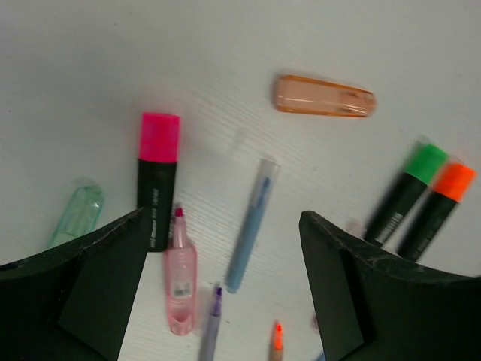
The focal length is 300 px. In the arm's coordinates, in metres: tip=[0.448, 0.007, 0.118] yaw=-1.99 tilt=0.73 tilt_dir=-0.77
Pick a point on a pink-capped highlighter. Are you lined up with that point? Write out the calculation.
Pink-capped highlighter: at (158, 180)
Going straight down, the gripper lands at: (195, 182)
Gap right in the image ≈ -0.029 m
Gap up in the image ≈ 0.006 m
Image right, in the arm's axes = (cos(yaw), sin(yaw)) = (cos(-1.99), sin(-1.99)) = (-0.407, -0.913)
Image up, in the arm's axes = (-sin(yaw), cos(yaw)) = (0.913, -0.407)
Move = gap right · image right + gap up · image up = -0.029 · (-0.407, -0.913) + 0.006 · (0.913, -0.407) = (0.017, 0.024) m
Goal = tip + move = (0.448, 0.007) + (0.017, 0.024) = (0.465, 0.031) m
Distance to move = √(0.017² + 0.024²) = 0.029 m
Lined up (within 0.02 m)? 0.029 ≥ 0.02, so no
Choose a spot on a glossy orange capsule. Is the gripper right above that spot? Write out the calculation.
Glossy orange capsule: at (323, 95)
Going straight down, the gripper lands at: (195, 182)
Gap right in the image ≈ 0.096 m
Gap up in the image ≈ 0.067 m
Image right, in the arm's axes = (cos(yaw), sin(yaw)) = (cos(-1.99), sin(-1.99)) = (-0.407, -0.913)
Image up, in the arm's axes = (-sin(yaw), cos(yaw)) = (0.913, -0.407)
Move = gap right · image right + gap up · image up = 0.096 · (-0.407, -0.913) + 0.067 · (0.913, -0.407) = (0.022, -0.115) m
Goal = tip + move = (0.448, 0.007) + (0.022, -0.115) = (0.470, -0.108) m
Distance to move = √(0.022² + (-0.115)²) = 0.117 m
Lined up (within 0.02 m)? 0.117 ≥ 0.02, so no
